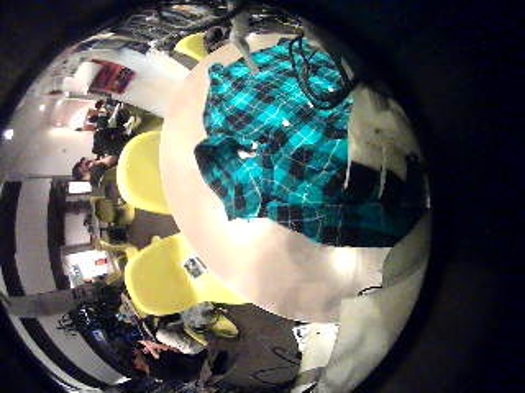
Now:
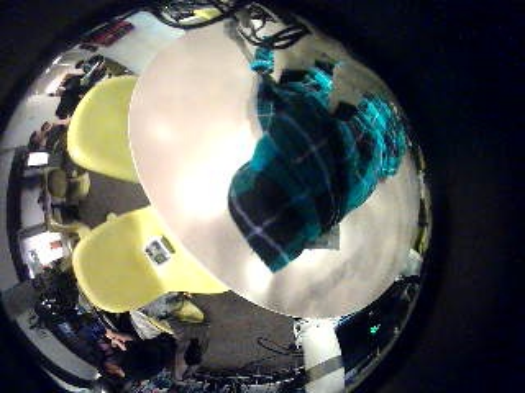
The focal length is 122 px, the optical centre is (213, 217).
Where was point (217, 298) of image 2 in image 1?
[251, 314]
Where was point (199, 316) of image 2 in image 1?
[232, 331]
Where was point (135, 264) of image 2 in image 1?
[176, 276]
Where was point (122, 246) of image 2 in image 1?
[165, 262]
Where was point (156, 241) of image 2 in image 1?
[193, 259]
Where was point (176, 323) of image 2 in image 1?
[210, 336]
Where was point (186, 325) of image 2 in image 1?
[219, 338]
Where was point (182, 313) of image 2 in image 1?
[217, 327]
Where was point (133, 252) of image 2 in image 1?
[174, 267]
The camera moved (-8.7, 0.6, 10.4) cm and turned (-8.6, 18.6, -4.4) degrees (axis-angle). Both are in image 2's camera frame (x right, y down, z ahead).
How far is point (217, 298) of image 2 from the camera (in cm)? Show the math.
In image 1: (251, 314)
Lens distortion: too large to triangulate
Depth by eye ≈ 110.4 cm
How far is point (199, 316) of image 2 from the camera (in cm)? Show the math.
In image 1: (232, 331)
Lens distortion: too large to triangulate
Depth by eye ≈ 115.6 cm
